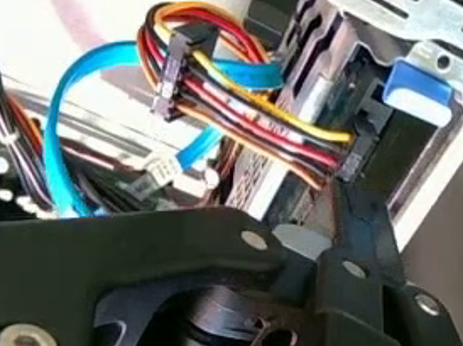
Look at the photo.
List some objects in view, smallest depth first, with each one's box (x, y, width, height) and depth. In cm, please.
blue plastic latch: [382, 59, 73, 68], 15.7 cm
blue flat cable: [44, 42, 238, 176], 17.5 cm
blue flat cable: [176, 127, 45, 43], 26.9 cm
black cable bundle: [68, 157, 76, 56], 27.2 cm

